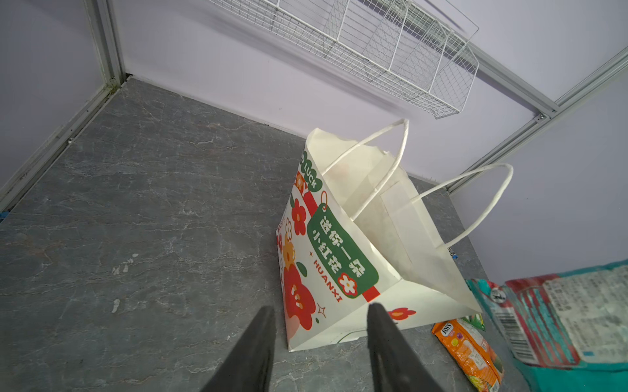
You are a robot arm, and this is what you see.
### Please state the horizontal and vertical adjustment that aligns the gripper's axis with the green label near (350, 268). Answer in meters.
Move 0.036 meters right and 0.081 meters down.

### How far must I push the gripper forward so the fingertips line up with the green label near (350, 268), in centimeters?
The green label near (350, 268) is 11.1 centimeters ahead.

